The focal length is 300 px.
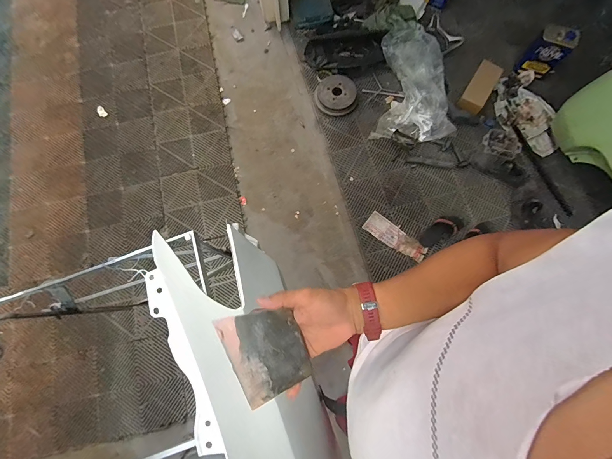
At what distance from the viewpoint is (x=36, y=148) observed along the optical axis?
1688 mm

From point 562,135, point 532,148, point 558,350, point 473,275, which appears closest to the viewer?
point 558,350

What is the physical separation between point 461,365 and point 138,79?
212.9cm

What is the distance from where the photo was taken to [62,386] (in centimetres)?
142.2

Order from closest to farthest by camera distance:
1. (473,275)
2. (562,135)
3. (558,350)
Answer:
(558,350), (473,275), (562,135)

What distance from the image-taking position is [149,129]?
172.0 centimetres

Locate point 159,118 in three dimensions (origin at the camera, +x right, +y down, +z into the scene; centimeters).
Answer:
(-84.2, -64.0, 173.4)

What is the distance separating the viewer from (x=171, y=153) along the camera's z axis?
1.68 meters

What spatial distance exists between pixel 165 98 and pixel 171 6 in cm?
63.1

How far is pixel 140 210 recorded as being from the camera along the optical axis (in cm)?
160.8

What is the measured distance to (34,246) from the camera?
154.5 centimetres

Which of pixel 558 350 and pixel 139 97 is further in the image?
pixel 139 97

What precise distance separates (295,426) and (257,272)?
0.30 meters

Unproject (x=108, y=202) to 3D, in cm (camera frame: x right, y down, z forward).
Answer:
(-105.7, -14.7, 161.7)

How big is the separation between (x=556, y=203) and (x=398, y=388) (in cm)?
166.5

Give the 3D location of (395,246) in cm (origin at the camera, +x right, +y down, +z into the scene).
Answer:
(45.1, 8.7, 152.2)

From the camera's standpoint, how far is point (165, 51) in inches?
71.22

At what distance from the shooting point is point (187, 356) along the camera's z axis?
494mm

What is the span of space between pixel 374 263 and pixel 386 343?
100.5 cm

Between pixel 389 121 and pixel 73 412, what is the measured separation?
2.11 metres

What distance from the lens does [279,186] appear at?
1.64 metres

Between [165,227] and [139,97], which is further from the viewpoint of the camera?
[139,97]

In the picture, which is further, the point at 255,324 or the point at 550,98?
the point at 550,98
